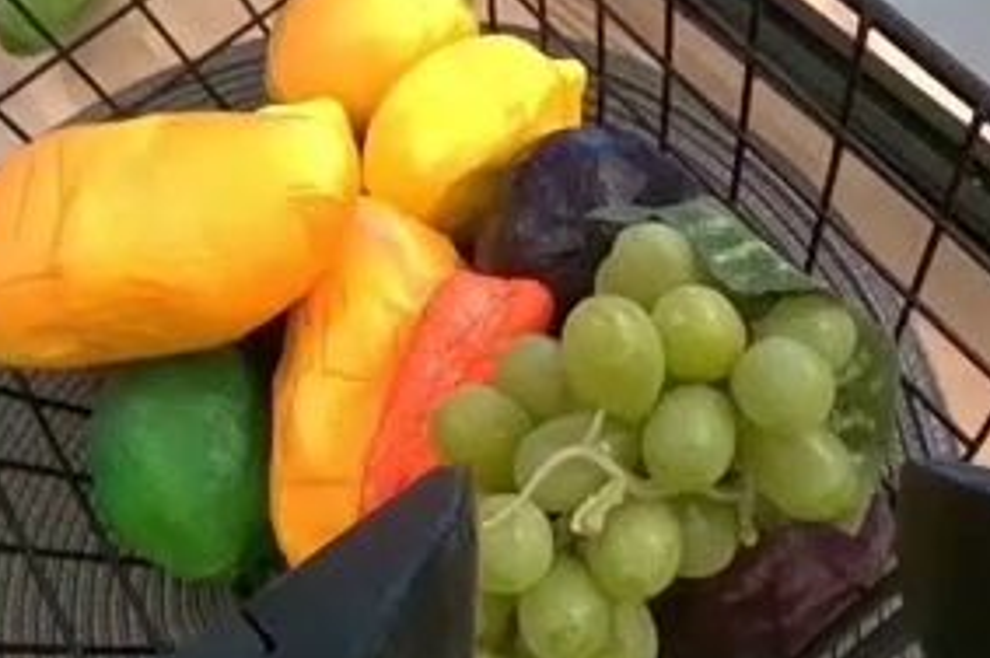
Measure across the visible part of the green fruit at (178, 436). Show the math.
Real span ≈ 5.5 cm
Edges: (176, 360), (182, 577)
Span in the image = √((182 - 176)² + (577 - 360)²) = 217 px
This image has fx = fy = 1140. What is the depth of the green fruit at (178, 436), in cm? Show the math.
Distance from the camera = focal length × real span / span in the image = 1140 × 5.5 / 217 = 28.9 cm
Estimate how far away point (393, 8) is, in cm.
33.6
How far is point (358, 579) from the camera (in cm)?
7.8
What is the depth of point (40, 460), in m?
0.350
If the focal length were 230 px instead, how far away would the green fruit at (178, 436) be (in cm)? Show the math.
Distance from the camera = focal length × real span / span in the image = 230 × 5.5 / 217 = 5.8 cm
